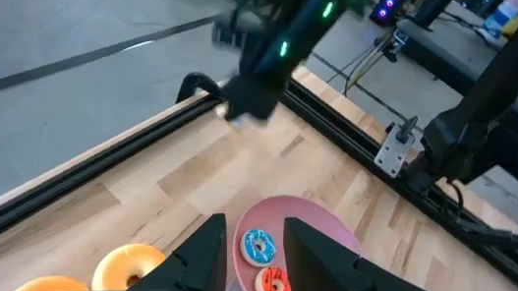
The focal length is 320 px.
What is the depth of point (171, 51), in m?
2.140
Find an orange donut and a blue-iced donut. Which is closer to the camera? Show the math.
Orange donut: at (56, 284), depth ≈ 29.7 cm
Blue-iced donut: at (258, 243), depth ≈ 40.9 cm
Comparison: 29.7 < 40.9
Closer: orange donut
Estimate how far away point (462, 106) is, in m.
0.495
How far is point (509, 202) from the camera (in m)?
2.364
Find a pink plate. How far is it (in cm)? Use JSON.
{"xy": [265, 214], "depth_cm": 44.1}
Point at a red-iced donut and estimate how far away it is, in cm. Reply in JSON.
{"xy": [272, 288], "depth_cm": 37.2}
